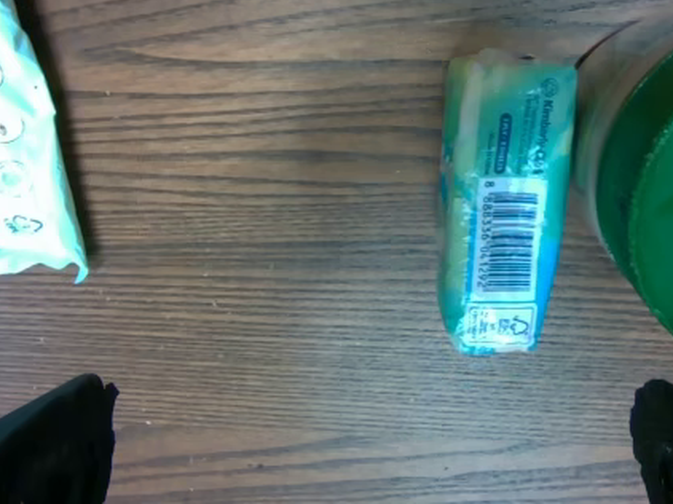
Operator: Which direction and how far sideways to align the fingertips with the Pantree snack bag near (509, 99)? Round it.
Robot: 3 cm to the right, approximately.
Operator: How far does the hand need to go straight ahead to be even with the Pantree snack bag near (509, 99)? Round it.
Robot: It's 4 cm.
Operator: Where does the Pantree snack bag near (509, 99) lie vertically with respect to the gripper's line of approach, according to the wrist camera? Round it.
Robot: It's 5 cm up.
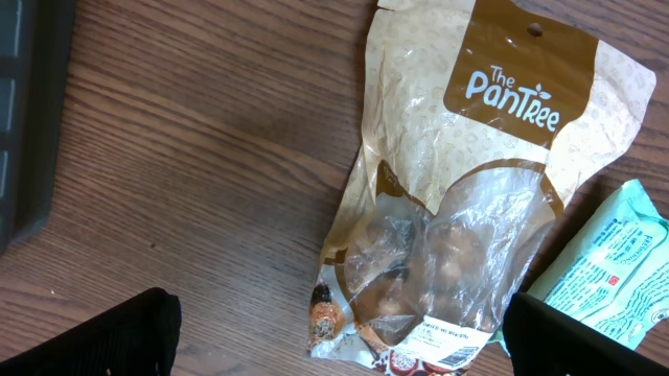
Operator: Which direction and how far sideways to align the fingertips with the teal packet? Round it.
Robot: 15 cm to the right, approximately.
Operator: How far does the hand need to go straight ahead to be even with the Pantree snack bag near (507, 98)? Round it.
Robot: It's 9 cm.
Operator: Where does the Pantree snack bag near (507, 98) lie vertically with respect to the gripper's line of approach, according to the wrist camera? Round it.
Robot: It's 4 cm up.
